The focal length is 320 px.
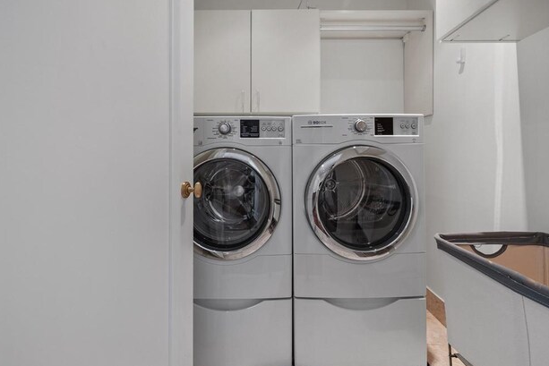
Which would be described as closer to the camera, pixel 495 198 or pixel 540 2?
pixel 540 2

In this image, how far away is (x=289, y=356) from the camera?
159cm

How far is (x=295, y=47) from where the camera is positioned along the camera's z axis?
2.25 metres

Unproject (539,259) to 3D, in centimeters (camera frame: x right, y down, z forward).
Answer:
(96, 28, 115)

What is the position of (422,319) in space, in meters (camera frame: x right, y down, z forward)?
(0.72, 0.67, 1.57)

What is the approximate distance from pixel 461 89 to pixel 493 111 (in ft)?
1.11

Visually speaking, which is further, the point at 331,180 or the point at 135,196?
the point at 331,180

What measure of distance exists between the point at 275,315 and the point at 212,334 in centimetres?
32

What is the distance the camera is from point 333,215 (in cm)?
159

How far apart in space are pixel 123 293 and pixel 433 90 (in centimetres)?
227

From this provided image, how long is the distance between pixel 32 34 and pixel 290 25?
6.81 feet

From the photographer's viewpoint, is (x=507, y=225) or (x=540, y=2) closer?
(x=540, y=2)

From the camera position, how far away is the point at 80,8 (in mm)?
504

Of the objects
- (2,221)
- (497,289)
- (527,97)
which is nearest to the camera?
(2,221)

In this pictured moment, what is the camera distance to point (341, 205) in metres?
1.60

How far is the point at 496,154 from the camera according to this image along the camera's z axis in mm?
1571

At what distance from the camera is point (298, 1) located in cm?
268

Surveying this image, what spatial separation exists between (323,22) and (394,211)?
1600mm

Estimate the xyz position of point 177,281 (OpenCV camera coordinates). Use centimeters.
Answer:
(-27, 27, 88)

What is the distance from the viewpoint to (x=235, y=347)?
5.17ft

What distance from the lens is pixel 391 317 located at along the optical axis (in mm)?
1568

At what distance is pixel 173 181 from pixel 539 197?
4.62 feet

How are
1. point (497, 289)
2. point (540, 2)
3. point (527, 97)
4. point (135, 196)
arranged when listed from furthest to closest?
point (527, 97), point (540, 2), point (497, 289), point (135, 196)
